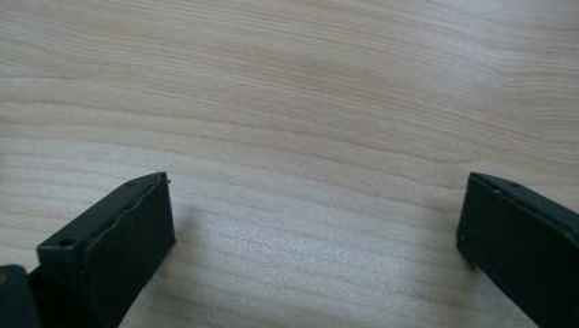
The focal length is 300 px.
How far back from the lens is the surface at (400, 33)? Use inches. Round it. 5
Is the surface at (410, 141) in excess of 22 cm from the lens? No.
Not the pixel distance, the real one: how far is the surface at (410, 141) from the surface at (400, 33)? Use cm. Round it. 6
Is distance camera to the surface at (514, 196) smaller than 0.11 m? Yes.
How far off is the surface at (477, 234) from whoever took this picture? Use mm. 76
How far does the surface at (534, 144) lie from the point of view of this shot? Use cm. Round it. 11
